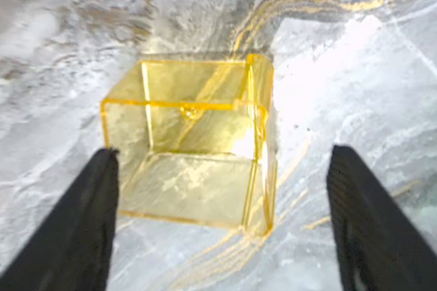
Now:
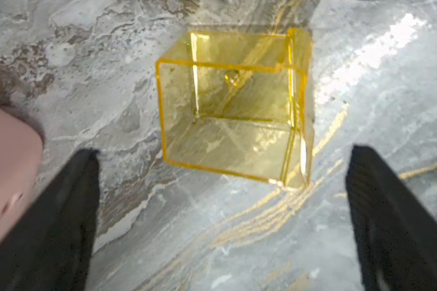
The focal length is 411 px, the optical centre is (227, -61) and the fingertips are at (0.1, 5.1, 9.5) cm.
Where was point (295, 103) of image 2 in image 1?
[256, 134]
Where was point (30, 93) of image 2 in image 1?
out of view
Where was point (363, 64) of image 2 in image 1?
[327, 90]
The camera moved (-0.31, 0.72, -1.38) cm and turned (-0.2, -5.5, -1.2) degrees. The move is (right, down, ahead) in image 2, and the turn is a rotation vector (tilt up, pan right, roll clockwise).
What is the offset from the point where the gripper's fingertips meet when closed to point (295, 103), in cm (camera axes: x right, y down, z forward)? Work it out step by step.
Match in image 1: (256, 134)
Lens distortion: small
Corrected for the turn = (256, 134) rotated by (0.2, 5.5, 1.2) degrees = (292, 135)
Parallax in y = 135 − 103 = 32 px
Pixels from centre = 135 − (-61) = 196 px
Depth = (focal length × move down − pixels from centre × move ahead) ÷ parallax = (411 × 0.72 − 196 × (-1.38)) ÷ 32 = (295.92 − (-270.48)) ÷ 32 = 566.4 ÷ 32 = 17.7 cm
Right of the camera ≈ 2.9 cm
Down from the camera ≈ 6.6 cm
Offset = (right, down, depth) − fingertips = (2.9, 6.6, 17.7) − (0.1, 5.1, 9.5) = (2.8, 1.5, 8.2) cm
Between the fingers? no
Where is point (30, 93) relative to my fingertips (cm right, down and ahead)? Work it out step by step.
Match in image 1: out of view, so can't triangulate
Depth by eye ≈ 21.9 cm
Right of the camera ≈ -10.5 cm
Down from the camera ≈ 7.7 cm
Offset = (right, down, depth) − fingertips = (-10.5, 7.7, 21.9) − (0.1, 5.1, 9.5) = (-10.6, 2.6, 12.4) cm
Between the fingers? no
